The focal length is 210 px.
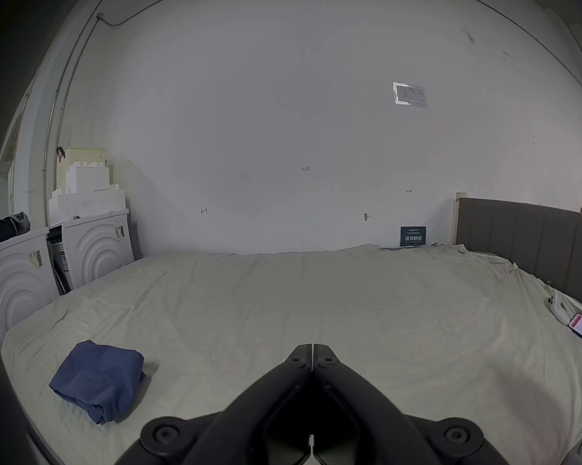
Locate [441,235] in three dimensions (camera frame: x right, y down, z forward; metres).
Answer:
(0.951, -0.004, 1.127)

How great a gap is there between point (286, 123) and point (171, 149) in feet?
2.55

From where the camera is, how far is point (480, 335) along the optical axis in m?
0.30

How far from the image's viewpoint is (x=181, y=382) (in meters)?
0.28

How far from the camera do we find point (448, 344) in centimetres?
31.4

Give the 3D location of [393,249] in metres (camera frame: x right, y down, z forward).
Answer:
(0.541, 0.084, 1.034)

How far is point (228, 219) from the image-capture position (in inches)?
49.68

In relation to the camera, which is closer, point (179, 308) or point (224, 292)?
point (179, 308)

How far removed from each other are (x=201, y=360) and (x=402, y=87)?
1.59m

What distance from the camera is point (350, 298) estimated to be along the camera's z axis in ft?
1.86

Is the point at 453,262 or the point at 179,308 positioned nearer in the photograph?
the point at 179,308

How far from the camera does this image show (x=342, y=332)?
42.0 centimetres

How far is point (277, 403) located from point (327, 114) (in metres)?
1.30

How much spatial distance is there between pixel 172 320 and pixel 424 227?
1340mm

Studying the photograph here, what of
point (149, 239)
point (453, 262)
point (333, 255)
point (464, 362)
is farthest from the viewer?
point (149, 239)

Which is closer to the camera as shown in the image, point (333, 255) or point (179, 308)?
point (179, 308)

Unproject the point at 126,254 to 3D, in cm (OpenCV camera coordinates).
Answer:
(-112.8, 11.8, 118.2)

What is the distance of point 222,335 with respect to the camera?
1.406 ft

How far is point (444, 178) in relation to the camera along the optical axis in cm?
107.2

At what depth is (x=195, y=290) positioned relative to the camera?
67.3cm

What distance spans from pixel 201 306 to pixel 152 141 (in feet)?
4.32

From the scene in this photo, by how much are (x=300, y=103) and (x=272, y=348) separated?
1.23m

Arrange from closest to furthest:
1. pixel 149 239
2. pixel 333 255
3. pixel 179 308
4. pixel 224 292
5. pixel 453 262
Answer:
pixel 179 308, pixel 224 292, pixel 453 262, pixel 333 255, pixel 149 239
